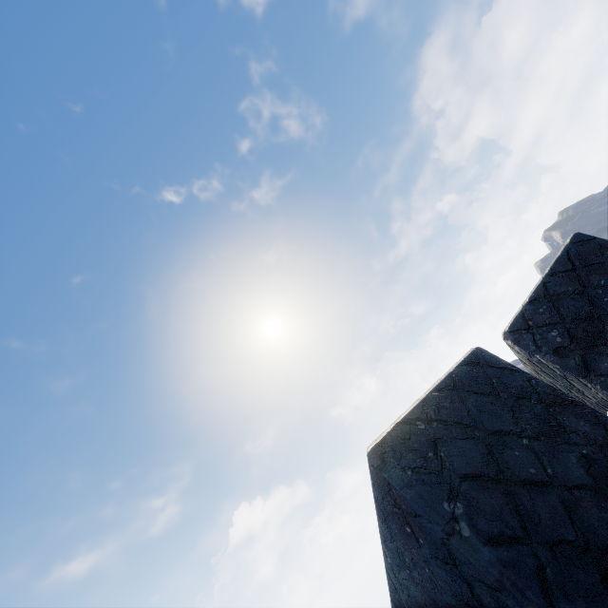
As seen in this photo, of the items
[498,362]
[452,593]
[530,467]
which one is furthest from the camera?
[498,362]

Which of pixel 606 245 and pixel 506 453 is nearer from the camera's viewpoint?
pixel 506 453

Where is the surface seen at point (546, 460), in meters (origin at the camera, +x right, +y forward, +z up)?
(1.24, 1.55, -0.80)

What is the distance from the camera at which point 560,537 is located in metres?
1.27

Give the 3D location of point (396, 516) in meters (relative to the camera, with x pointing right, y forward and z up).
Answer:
(0.46, 1.49, -1.04)

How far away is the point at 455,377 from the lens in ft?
6.53

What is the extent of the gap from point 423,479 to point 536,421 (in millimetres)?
858

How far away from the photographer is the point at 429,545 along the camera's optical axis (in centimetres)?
138

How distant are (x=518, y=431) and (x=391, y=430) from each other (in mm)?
716

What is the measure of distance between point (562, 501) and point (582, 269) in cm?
255

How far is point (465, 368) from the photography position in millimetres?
2070

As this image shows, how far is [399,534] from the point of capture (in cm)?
153

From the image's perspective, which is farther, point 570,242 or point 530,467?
point 570,242

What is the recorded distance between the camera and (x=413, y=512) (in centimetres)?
139

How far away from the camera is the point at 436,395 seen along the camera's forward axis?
1.85 m

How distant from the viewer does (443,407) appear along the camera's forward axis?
178 cm

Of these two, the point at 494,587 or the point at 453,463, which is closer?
the point at 494,587

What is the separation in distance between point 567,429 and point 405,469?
1.04m

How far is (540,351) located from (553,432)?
1520mm

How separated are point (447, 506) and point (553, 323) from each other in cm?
250

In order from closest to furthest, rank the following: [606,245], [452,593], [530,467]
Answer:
[452,593] → [530,467] → [606,245]

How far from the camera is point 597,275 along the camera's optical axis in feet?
9.56

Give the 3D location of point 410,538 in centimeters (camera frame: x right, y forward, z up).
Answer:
(51, 146, -113)
